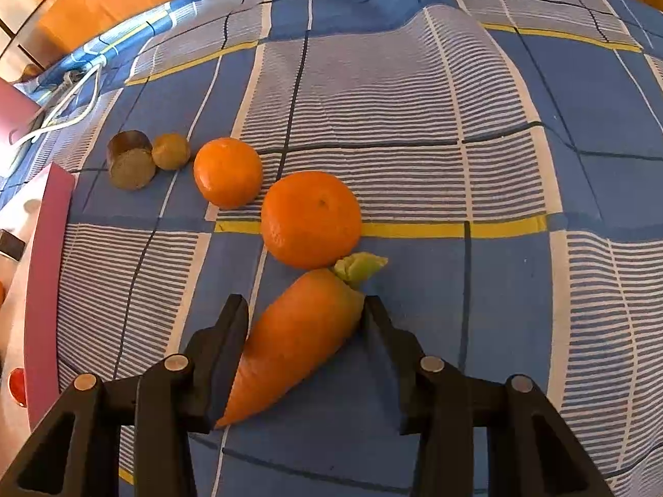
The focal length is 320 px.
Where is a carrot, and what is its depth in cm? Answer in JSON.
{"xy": [316, 314], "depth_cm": 10.3}
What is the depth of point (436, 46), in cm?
15.9
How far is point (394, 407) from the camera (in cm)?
6.6
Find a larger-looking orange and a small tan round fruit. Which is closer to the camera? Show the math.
Larger-looking orange: pixel (311, 214), depth ≈ 11.5 cm
Small tan round fruit: pixel (171, 149), depth ≈ 18.1 cm
Comparison: 11.5 < 18.1
Closer to the camera: larger-looking orange
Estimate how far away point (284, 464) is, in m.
0.099
